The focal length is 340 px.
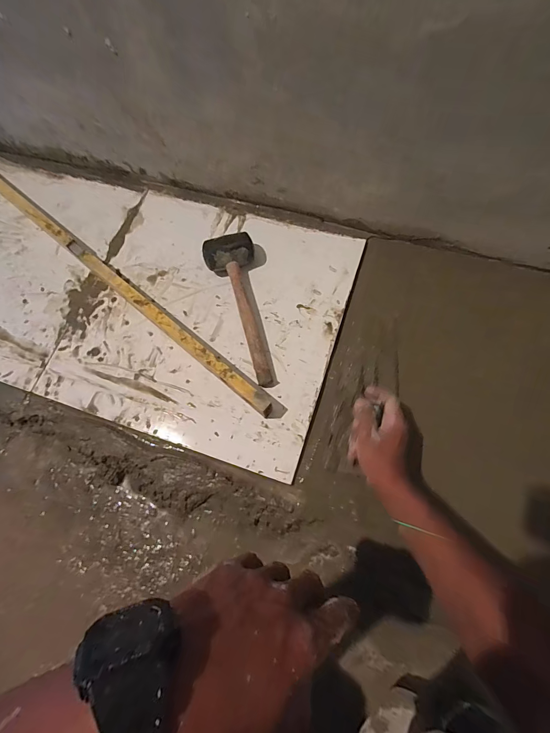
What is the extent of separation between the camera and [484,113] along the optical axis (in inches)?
17.43

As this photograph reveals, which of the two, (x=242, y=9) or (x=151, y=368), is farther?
(x=151, y=368)

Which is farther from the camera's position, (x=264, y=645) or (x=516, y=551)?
(x=516, y=551)

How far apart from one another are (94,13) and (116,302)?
1.370ft

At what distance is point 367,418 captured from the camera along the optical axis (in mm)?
477

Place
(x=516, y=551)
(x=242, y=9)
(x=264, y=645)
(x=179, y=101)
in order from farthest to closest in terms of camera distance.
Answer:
(x=179, y=101) → (x=516, y=551) → (x=242, y=9) → (x=264, y=645)

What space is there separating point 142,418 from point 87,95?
584 mm

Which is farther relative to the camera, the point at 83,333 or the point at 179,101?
the point at 83,333

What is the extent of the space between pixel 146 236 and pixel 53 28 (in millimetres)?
320

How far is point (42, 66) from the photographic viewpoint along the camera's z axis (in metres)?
0.58

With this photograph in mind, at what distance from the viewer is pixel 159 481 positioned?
566mm

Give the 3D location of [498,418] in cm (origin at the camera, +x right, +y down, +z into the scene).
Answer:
(37.1, 8.6, 55.8)

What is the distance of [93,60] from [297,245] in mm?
436

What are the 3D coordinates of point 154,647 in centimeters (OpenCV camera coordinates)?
(-5.7, 13.3, 15.9)

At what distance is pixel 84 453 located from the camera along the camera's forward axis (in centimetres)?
59.2

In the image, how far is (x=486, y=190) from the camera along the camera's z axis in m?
0.53

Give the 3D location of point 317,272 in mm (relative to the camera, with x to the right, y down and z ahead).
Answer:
(84, -184, 661)

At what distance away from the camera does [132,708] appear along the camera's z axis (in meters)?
0.15

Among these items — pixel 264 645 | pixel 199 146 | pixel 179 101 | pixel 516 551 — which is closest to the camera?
pixel 264 645

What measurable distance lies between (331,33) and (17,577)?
2.994 ft

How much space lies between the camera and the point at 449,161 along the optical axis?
514 millimetres

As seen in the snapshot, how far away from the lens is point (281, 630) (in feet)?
0.65

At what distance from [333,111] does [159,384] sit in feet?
1.68
